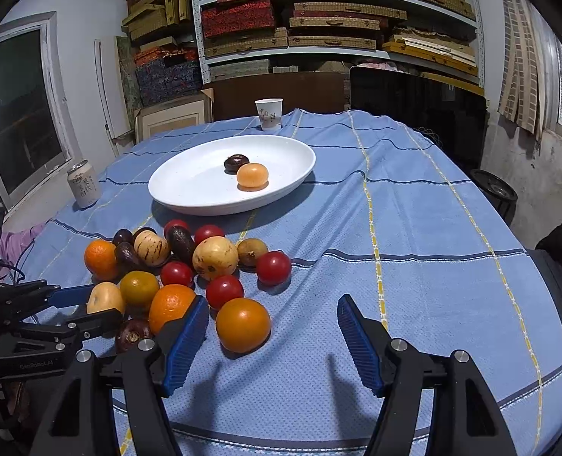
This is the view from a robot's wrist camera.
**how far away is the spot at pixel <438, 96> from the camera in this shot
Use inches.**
About 39.6 inches

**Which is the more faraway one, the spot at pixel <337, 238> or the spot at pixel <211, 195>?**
The spot at pixel <211, 195>

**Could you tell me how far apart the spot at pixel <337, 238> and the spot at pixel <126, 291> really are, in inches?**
About 8.1 inches

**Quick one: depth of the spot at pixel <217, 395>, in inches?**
About 4.7 inches

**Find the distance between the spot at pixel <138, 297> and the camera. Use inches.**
About 6.3 inches

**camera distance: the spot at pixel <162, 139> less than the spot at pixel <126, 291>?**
No

